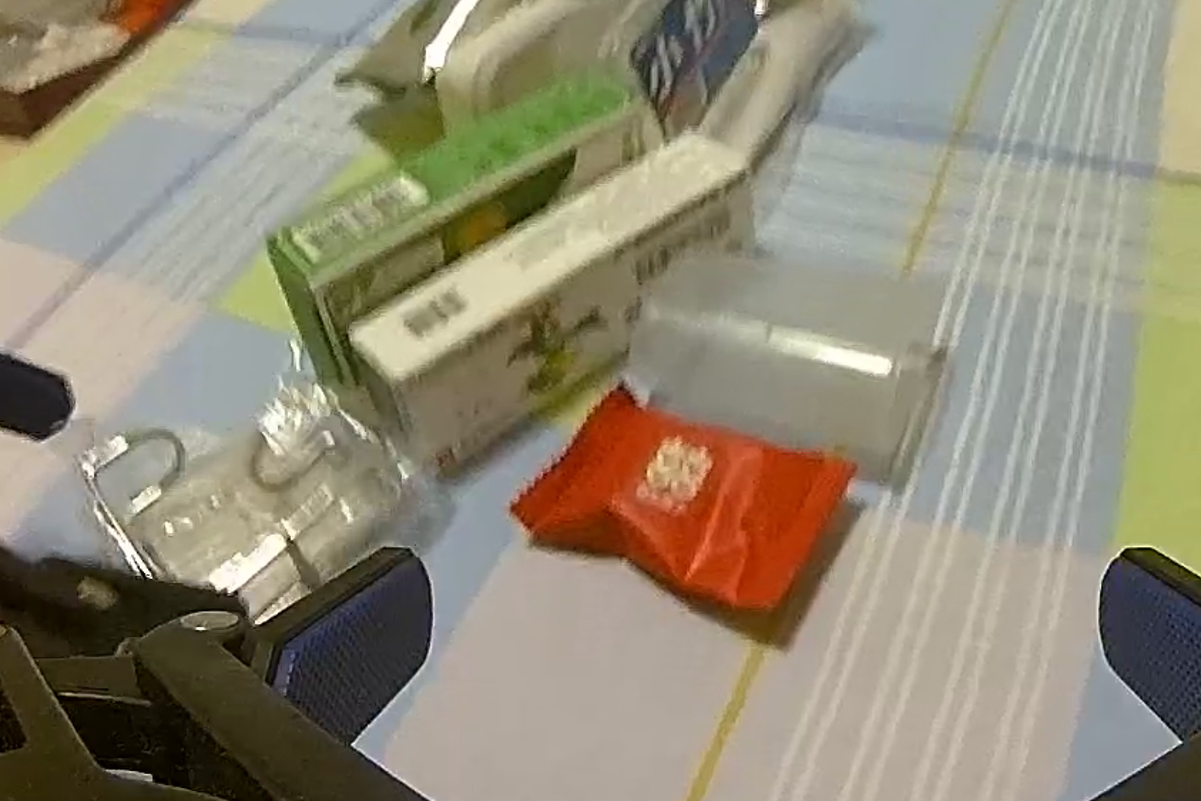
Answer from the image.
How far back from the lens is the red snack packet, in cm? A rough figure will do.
25 cm
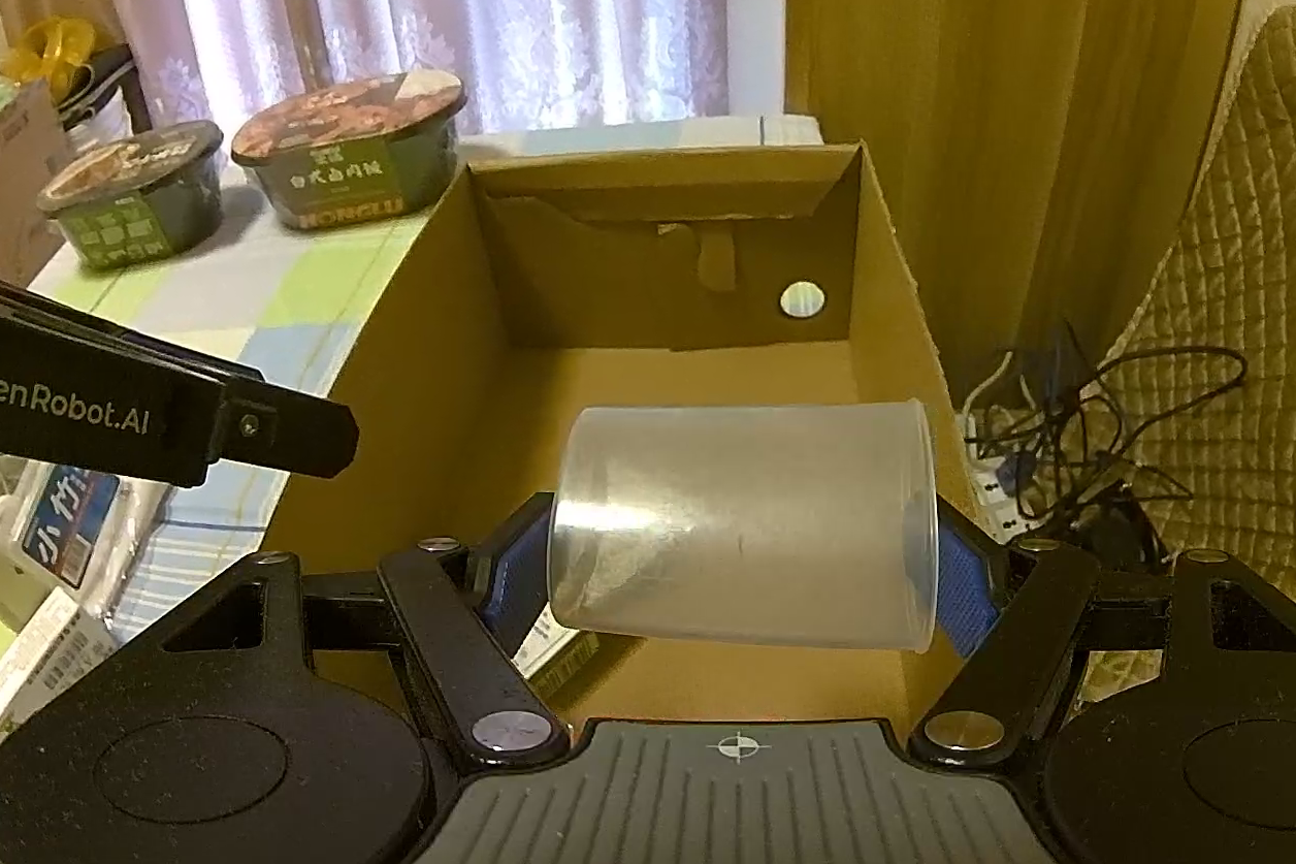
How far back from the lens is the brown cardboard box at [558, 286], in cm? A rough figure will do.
44 cm
